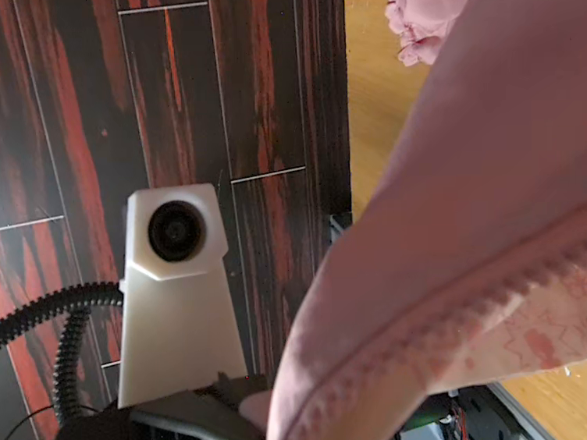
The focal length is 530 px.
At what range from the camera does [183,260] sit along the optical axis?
18.5 centimetres

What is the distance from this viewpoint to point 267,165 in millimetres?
748

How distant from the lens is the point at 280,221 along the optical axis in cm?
78.8

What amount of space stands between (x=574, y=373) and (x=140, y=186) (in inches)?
20.96

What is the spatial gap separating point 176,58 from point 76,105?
136 millimetres

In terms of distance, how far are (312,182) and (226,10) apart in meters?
0.263

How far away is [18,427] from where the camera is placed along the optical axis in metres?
0.774

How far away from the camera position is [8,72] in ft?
1.955

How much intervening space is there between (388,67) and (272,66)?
0.201m

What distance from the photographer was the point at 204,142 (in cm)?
70.7

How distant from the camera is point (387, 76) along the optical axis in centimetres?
55.6

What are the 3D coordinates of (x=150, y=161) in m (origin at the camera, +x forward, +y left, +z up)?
(0.691, 0.193, 0.076)

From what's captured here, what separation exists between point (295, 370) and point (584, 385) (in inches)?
14.10

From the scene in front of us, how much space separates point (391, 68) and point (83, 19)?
366 millimetres

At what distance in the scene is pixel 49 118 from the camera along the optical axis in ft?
2.068

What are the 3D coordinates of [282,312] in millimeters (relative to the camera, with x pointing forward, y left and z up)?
(849, 19, -136)

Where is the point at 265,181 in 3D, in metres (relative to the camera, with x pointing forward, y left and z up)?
(0.756, 0.041, 0.054)

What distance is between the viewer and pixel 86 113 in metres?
0.643
